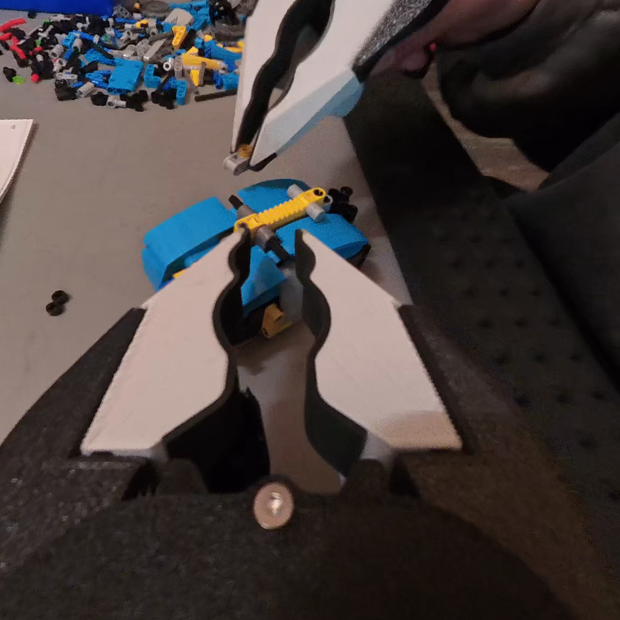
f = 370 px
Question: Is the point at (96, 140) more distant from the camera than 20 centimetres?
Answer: Yes

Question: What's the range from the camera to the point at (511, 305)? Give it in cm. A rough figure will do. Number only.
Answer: 23

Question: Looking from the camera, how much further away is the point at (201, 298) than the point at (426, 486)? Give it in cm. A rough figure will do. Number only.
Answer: 3

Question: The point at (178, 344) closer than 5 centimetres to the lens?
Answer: No

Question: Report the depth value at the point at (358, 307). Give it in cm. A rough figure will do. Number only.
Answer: 10

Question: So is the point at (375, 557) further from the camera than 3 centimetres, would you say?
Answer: Yes

